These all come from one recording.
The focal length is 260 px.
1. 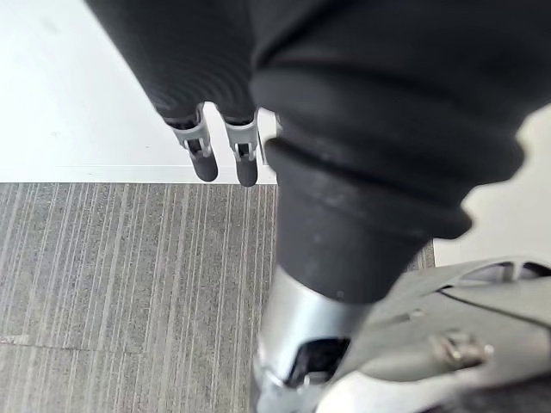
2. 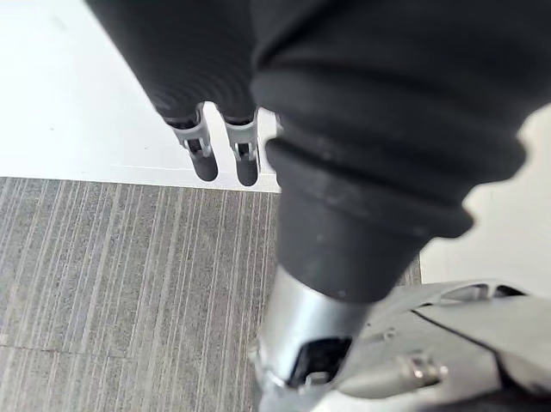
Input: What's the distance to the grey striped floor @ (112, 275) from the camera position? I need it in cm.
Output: Approximately 57.1 centimeters.
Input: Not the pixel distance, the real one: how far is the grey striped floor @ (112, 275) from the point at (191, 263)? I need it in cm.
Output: Approximately 16.9 centimeters.
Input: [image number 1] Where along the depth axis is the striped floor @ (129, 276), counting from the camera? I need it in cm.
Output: Approximately 58.3 centimeters.
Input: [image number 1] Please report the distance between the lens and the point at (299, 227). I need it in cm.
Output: Approximately 6.5 centimeters.
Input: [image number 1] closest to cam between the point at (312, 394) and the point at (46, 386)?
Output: The point at (312, 394).
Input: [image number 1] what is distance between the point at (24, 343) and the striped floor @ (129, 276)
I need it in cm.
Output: Approximately 25.8 centimeters.
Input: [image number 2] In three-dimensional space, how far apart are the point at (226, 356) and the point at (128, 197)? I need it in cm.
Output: Approximately 42.7 centimeters.
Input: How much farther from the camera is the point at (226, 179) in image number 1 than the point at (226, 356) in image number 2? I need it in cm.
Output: 9.1 centimeters.
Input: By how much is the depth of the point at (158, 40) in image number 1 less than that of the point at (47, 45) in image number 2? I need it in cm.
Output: 23.2 centimeters.
